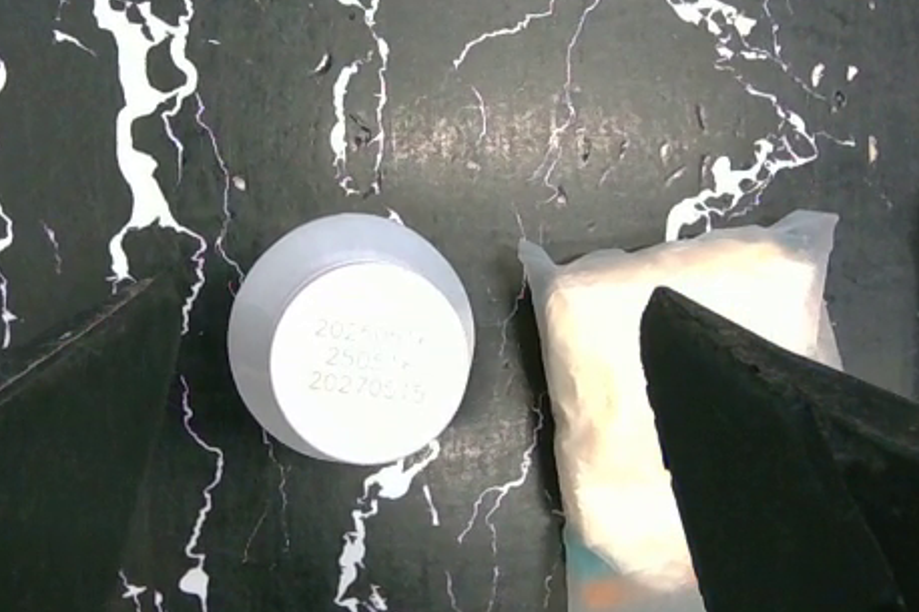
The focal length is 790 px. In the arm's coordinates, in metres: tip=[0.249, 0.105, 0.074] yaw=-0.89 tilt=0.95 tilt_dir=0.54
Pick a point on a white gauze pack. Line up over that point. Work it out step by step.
White gauze pack: pixel (757, 273)
Spot straight below the gripper: (405, 308)
Error right in the picture ~ 0.100 m
Error up in the picture ~ 0.005 m
Picture right, in the arm's axes = (cos(yaw), sin(yaw)) = (cos(-0.89), sin(-0.89)) = (0.629, -0.777)
Picture up, in the arm's axes = (-sin(yaw), cos(yaw)) = (0.777, 0.629)
Move = error right * picture right + error up * picture up = 0.100 * (0.629, -0.777) + 0.005 * (0.777, 0.629) = (0.067, -0.075) m
New position = tip + move = (0.249, 0.105) + (0.067, -0.075) = (0.316, 0.030) m
Distance to move = sqrt(0.067**2 + (-0.075)**2) = 0.101 m
Lined up before moving (within 0.02 m)? 0.101 >= 0.02, so no
